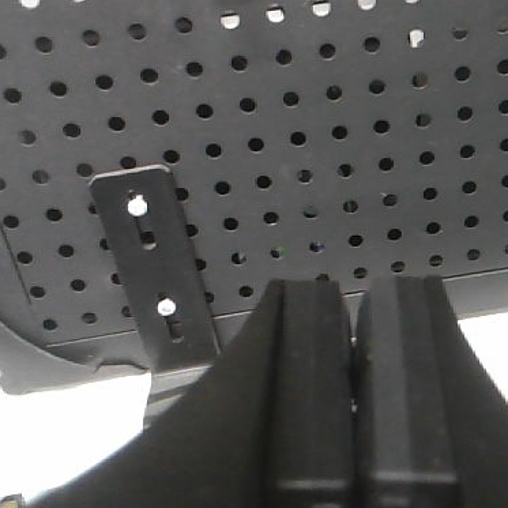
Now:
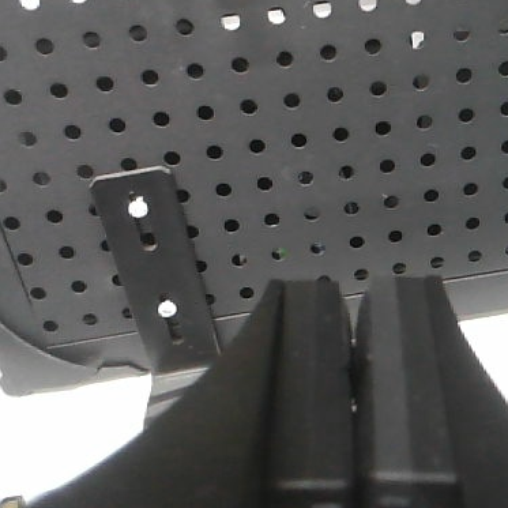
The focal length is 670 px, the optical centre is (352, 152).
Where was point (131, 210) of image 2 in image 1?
[130, 208]
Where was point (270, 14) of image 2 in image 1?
[269, 13]
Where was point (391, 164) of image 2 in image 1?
[390, 162]
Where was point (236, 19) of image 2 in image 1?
[235, 18]
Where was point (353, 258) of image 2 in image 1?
[352, 256]
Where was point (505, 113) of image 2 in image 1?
[504, 112]
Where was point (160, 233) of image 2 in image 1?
[159, 232]
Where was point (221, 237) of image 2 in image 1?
[220, 236]
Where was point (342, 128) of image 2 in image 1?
[341, 127]
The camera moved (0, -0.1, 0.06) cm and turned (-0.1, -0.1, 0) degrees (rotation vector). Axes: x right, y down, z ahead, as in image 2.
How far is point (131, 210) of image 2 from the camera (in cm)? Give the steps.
Same point in image 1: (130, 208)
Lens distortion: small
With the camera's turn undone = (130, 208) rotated by (0.1, 0.1, 0) degrees = (131, 207)
Shift in y = 207 - 210 = -3 px, too small to triangulate
Depth: about 25.2 cm
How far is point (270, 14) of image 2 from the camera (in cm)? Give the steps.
Same point in image 1: (269, 13)
Lens distortion: small
With the camera's turn undone = (269, 13) rotated by (0.1, 0.1, 0) degrees = (270, 12)
Shift in y = 12 - 14 = -2 px, too small to triangulate
Depth: about 23.2 cm
